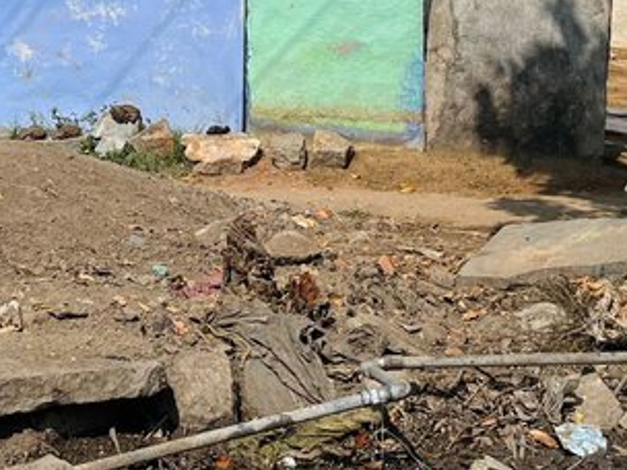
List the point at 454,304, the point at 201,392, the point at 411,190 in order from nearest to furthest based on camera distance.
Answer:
the point at 201,392, the point at 454,304, the point at 411,190

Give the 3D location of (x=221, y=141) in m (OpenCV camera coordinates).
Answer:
(-0.63, -0.65, 11.57)

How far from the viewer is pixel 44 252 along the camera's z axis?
308 inches

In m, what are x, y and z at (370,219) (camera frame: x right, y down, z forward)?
(0.33, -0.09, 9.69)

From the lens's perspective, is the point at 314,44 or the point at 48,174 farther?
the point at 314,44

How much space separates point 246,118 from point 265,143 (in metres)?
0.69

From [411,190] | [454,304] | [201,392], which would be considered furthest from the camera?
[411,190]

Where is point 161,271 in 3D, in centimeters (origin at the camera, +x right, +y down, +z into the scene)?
(-71, 17, 783)

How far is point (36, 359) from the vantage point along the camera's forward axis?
6.42 m

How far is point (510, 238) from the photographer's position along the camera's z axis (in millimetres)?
8760

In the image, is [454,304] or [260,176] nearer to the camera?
[454,304]

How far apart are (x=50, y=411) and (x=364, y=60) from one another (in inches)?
241

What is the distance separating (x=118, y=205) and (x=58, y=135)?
3.77m

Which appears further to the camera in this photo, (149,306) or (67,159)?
(67,159)

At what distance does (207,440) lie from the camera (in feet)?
20.1

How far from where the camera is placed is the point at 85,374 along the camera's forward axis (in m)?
6.24

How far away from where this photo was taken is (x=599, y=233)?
8480 millimetres

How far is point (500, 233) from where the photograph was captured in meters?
8.91

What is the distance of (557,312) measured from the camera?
7.81 m

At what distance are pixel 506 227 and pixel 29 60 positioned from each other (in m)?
4.92

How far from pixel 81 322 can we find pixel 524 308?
2135 millimetres

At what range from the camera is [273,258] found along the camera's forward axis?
313 inches

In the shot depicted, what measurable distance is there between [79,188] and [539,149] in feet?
13.5
